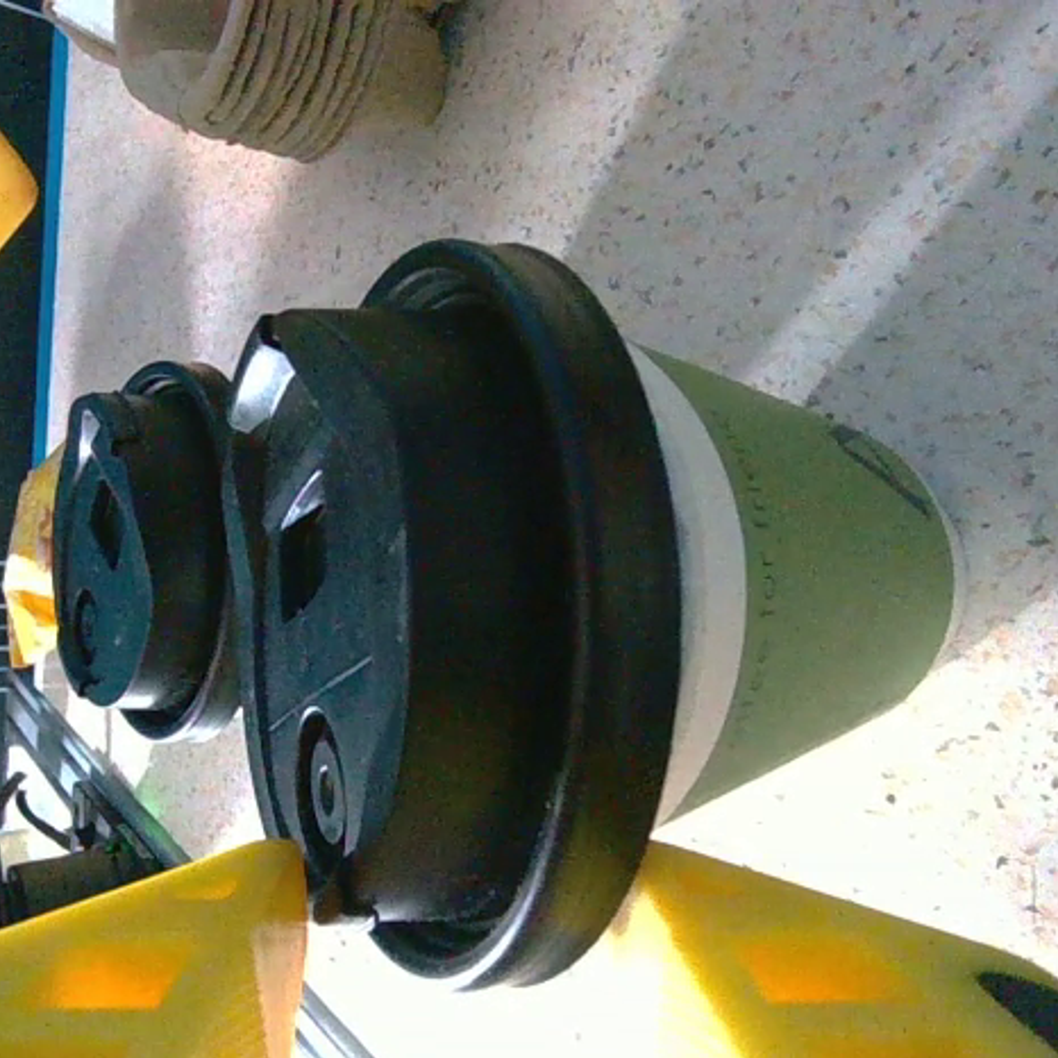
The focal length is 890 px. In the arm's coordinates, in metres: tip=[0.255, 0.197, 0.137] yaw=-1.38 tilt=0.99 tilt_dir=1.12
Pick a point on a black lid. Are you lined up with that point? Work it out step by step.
Black lid: pixel (141, 566)
Going straight down, the gripper lands at: (452, 884)
Error right in the image ≈ -0.102 m
Error up in the image ≈ 0.038 m
Image right, in the arm's axes = (cos(yaw), sin(yaw)) = (cos(-1.38), sin(-1.38)) = (0.190, -0.982)
Image up, in the arm's axes = (-sin(yaw), cos(yaw)) = (0.982, 0.190)
Move = error right × image right + error up × image up = -0.102 × (0.190, -0.982) + 0.038 × (0.982, 0.190) = (0.018, 0.107) m
New position = tip + move = (0.255, 0.197) + (0.018, 0.107) = (0.273, 0.304) m
Distance to move = √(0.018² + 0.107²) = 0.109 m
Lined up (within 0.02 m)? 0.109 ≥ 0.02, so no
